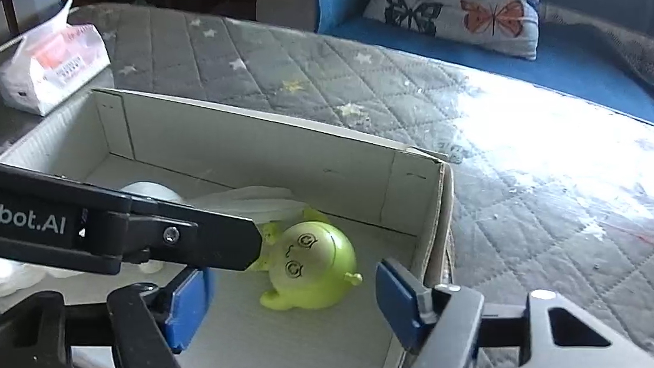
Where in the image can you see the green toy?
x=308, y=264
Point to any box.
x=271, y=130
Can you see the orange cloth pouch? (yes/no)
no
